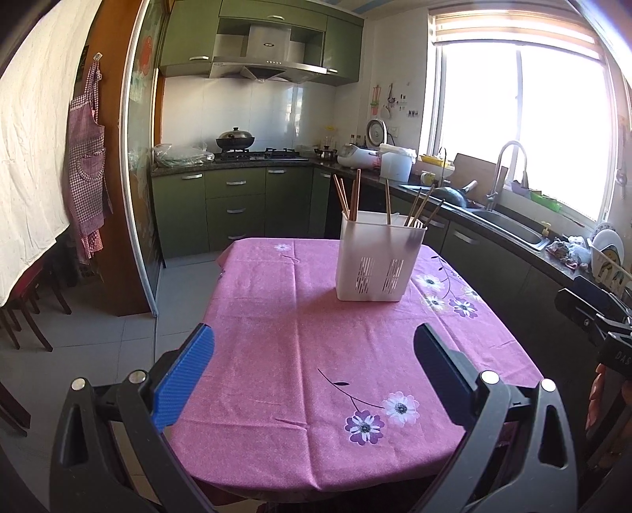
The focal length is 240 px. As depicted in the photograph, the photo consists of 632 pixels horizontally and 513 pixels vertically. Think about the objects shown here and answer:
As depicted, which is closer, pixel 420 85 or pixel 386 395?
pixel 386 395

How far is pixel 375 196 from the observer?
1.31 meters

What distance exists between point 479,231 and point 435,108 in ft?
4.16

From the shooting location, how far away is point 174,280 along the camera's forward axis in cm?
160.8

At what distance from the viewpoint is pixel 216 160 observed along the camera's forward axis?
5.485 ft

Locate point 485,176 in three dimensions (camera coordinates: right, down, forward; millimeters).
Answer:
(1021, -493, 1113)

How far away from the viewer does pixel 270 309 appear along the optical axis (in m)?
0.41

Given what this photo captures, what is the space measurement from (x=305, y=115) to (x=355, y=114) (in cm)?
52.2

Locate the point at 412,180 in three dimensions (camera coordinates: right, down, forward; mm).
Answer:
(673, -529, 1486)

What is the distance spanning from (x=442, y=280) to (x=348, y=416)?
425 mm

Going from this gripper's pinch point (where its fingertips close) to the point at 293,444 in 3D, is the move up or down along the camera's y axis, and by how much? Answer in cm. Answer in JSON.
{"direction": "down", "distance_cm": 16.8}

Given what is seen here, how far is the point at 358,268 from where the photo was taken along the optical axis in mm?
413

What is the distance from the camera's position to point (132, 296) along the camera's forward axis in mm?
1150

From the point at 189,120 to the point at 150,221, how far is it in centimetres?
100.8

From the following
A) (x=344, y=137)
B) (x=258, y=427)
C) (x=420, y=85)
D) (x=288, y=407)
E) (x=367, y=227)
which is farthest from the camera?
(x=344, y=137)

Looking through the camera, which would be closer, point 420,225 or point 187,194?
point 420,225

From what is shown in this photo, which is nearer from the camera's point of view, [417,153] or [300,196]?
[417,153]

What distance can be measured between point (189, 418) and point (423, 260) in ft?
2.10

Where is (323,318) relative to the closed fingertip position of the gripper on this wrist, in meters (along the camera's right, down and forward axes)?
(0.018, 0.066, 0.273)

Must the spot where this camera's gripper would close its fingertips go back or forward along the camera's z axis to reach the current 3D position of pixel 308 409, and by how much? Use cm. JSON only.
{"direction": "forward", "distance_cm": 12.2}

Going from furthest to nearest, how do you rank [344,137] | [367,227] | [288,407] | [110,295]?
[344,137], [110,295], [367,227], [288,407]

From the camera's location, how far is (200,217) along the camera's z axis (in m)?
1.69

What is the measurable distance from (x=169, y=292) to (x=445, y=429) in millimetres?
1723

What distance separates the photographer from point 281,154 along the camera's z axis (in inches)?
77.14

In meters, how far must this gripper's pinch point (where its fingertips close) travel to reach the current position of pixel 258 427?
0.19

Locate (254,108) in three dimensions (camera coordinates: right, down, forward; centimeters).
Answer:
(-55.4, -141.5, 191.4)

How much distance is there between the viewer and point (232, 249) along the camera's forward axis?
59.5cm
